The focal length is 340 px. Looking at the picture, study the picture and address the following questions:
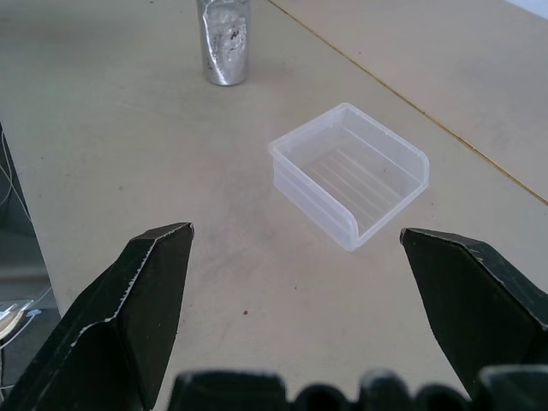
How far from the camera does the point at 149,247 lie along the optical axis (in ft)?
0.24

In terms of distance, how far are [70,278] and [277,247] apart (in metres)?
0.16

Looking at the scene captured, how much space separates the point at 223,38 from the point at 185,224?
1.022ft

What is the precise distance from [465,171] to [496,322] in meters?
0.33

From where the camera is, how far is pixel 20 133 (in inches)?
12.96

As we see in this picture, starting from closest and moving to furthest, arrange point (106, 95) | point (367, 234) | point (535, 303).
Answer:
point (535, 303) < point (367, 234) < point (106, 95)

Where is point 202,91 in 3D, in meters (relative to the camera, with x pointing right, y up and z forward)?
(-0.076, 0.132, 0.393)

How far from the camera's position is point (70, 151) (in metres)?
0.32

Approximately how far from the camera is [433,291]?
8.6cm

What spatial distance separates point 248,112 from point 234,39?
0.249 feet

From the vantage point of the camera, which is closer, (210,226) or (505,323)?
(505,323)

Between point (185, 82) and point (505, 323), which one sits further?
point (185, 82)

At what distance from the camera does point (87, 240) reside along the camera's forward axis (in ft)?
0.87

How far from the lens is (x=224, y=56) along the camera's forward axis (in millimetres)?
368

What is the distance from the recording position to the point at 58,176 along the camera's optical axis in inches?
11.86

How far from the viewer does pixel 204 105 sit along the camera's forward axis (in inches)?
14.84

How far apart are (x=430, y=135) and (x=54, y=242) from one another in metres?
0.38

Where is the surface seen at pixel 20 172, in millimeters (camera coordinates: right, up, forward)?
(-222, 28, 299)

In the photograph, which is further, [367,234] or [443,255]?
[367,234]

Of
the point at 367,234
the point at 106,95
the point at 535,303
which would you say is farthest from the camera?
the point at 106,95

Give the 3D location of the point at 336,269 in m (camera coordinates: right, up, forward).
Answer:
(0.054, -0.051, 0.265)

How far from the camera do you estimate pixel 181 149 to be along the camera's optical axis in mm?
334

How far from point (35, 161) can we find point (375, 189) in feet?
1.03
